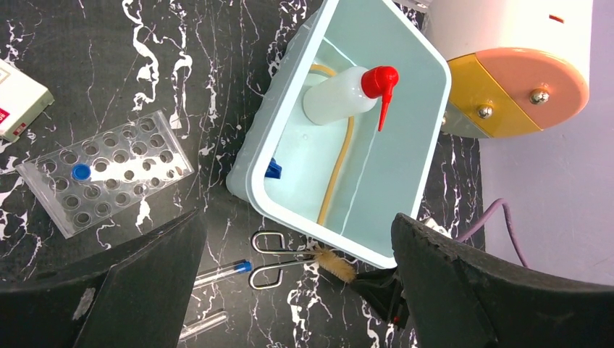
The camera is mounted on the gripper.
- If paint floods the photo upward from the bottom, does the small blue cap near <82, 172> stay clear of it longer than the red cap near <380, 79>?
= no
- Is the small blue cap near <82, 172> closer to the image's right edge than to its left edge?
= no
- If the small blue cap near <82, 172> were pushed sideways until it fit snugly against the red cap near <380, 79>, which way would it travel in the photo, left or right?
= right
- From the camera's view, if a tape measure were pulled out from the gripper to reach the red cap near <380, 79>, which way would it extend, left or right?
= right
